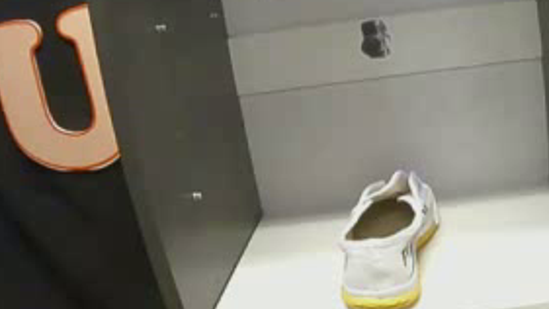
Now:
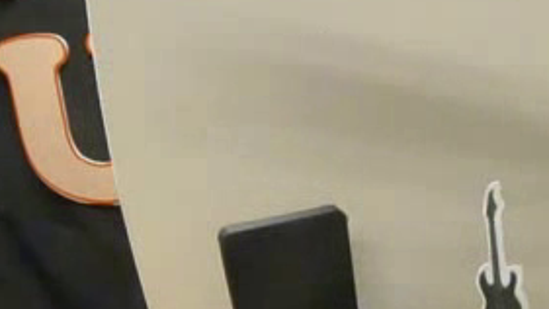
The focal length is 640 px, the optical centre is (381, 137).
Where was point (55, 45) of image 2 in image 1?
[30, 30]
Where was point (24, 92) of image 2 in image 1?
[5, 74]
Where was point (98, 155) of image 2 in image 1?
[76, 125]
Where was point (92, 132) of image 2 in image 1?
[73, 105]
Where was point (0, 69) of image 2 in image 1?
out of view
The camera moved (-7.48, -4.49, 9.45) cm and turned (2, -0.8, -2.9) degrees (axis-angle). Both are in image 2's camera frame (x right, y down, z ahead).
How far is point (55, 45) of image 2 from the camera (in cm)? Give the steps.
Match in image 1: (30, 30)
Lens distortion: too large to triangulate
Depth ≈ 86.9 cm
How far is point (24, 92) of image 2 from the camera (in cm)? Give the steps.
Match in image 1: (5, 74)
Lens distortion: too large to triangulate
Depth ≈ 89.8 cm
